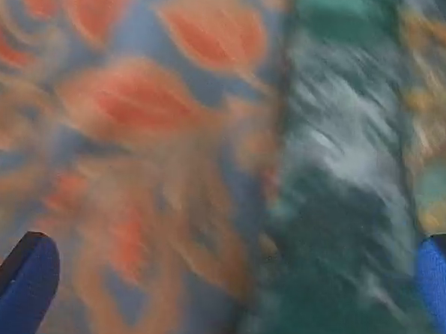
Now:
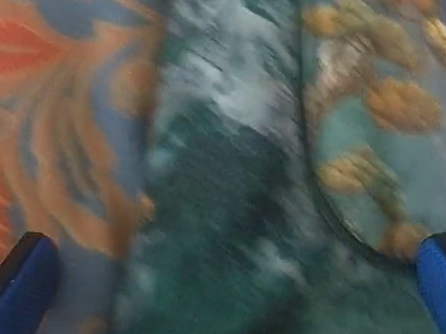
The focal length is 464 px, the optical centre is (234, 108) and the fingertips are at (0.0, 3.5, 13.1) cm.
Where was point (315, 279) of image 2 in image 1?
[407, 305]
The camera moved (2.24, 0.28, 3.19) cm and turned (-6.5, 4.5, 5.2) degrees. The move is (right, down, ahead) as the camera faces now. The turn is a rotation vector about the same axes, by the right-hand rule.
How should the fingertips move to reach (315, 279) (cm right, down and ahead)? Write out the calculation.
Same point in image 1: (407, 305)
Lens distortion: too large to triangulate
Depth by eye ~ 9.5 cm
Right of the camera ~ 1.8 cm
Down from the camera ~ 3.7 cm
Offset = (right, down, depth) - fingertips = (1.8, 3.7, 9.5) - (0.0, 3.5, 13.1) = (1.8, 0.2, -3.6) cm
Would the fingertips close on that exact spot? maybe
